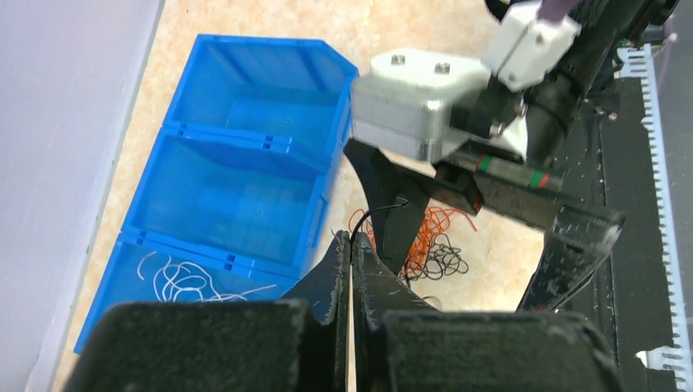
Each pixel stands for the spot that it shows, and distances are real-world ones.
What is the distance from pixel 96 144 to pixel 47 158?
0.086 meters

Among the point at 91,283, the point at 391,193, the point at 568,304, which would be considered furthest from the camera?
the point at 91,283

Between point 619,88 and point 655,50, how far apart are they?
7.4 centimetres

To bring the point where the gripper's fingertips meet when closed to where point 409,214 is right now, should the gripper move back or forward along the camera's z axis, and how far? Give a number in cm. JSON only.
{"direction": "forward", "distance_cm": 9.9}

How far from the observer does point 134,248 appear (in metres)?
0.469

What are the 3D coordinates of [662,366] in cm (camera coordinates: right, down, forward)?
(32.9, 18.0, 37.1)

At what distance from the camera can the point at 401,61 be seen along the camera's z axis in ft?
0.448

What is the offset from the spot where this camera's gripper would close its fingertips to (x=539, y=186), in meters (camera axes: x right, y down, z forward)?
(0.080, -0.023, 0.001)

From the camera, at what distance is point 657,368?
0.371m

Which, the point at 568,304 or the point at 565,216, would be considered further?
the point at 568,304

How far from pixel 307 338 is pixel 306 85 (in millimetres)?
560

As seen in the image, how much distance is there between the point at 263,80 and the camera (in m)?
0.584

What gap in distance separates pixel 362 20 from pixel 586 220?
0.552 metres

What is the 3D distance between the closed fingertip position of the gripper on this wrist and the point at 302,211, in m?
0.380

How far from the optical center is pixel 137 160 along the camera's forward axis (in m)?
0.631

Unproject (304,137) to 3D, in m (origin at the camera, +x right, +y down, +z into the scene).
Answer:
(-0.075, -0.092, 0.555)

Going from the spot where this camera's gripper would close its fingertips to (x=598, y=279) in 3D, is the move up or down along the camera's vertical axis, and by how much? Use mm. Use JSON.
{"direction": "down", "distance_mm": 79}

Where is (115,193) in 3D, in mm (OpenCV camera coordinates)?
(-421, -5, 623)

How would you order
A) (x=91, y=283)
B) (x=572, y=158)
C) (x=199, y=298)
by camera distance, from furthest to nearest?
(x=91, y=283) → (x=199, y=298) → (x=572, y=158)

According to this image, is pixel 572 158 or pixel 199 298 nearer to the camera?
pixel 572 158

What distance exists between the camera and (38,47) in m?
0.537

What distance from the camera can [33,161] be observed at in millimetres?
538

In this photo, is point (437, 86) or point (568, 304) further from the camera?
point (568, 304)

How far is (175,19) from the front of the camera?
706 millimetres

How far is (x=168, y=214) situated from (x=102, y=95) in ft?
1.019

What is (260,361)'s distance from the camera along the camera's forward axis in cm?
3.2

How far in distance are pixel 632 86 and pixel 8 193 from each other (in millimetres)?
878
